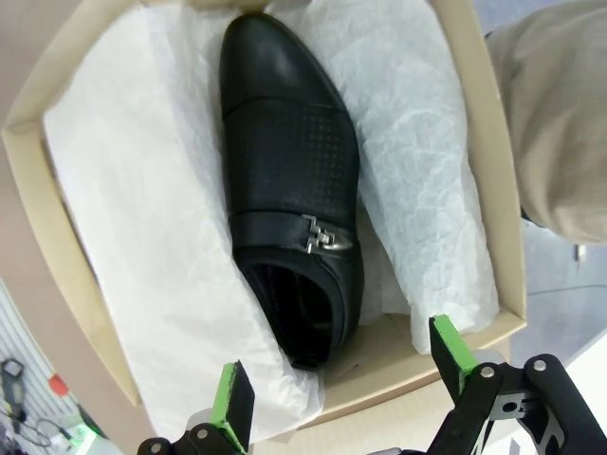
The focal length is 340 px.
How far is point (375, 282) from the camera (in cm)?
33.2
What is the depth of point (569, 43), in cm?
27.5
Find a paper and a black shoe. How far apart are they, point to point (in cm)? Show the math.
Paper: pixel (143, 238), depth: about 24.1 cm
Black shoe: pixel (289, 190), depth: about 21.3 cm
Difference across the image: about 11.7 cm
Depth difference = 24.1 - 21.3 = 2.8 cm
Distance = sqrt(difference across the image^2 + depth difference^2) = sqrt(11.7^2 + 2.8^2) = 12.0 cm
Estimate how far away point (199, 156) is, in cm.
19.7
